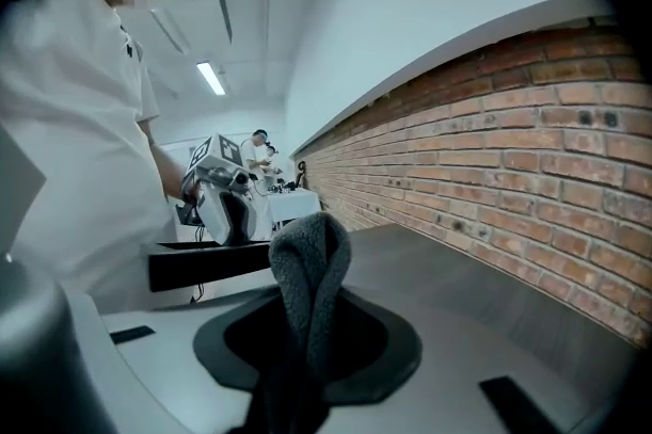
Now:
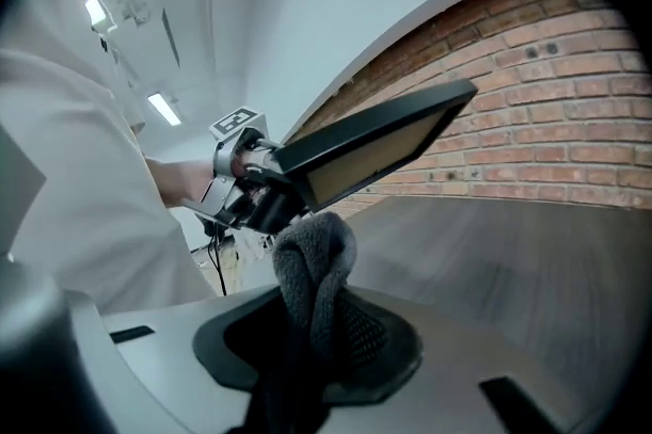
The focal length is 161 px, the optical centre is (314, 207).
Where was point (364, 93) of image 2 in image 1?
[397, 112]
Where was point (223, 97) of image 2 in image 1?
[270, 78]
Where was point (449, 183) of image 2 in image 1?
[454, 233]
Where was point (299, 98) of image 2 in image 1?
[335, 100]
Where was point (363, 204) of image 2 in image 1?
[371, 222]
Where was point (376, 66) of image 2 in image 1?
[414, 87]
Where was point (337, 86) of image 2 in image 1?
[373, 98]
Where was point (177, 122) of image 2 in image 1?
[222, 92]
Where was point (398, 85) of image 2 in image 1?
[431, 113]
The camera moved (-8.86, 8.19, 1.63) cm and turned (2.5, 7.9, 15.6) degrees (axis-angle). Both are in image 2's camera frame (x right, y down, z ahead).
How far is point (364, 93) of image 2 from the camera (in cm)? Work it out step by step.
In image 1: (397, 112)
Lens distortion: too large to triangulate
Depth ≈ 74.7 cm
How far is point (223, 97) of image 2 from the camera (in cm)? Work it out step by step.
In image 1: (270, 78)
Lens distortion: too large to triangulate
Depth ≈ 257.3 cm
